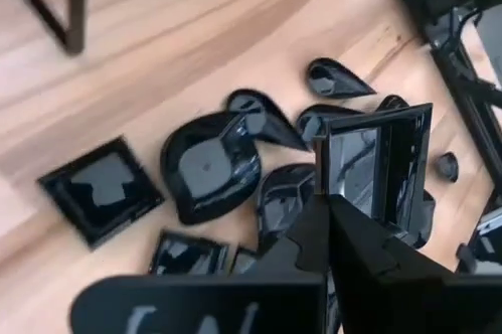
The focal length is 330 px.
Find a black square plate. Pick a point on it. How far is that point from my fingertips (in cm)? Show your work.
Where the fingertips would meet: at (329, 213), depth ≈ 11.0 cm
Black square plate: at (103, 192), depth ≈ 24.5 cm
Ahead = object depth − fingertip depth = 24.5 − 11.0 = 13.5 cm
Right of the fingertips ≈ -15.9 cm
Down from the fingertips ≈ 0.9 cm
Distance = √(ahead² + right² + down²) = √(13.5² + (-15.9)² + 0.9²) = 20.9 cm
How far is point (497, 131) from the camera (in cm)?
60.8
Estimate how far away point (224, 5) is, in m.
0.330
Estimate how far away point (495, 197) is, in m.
0.618
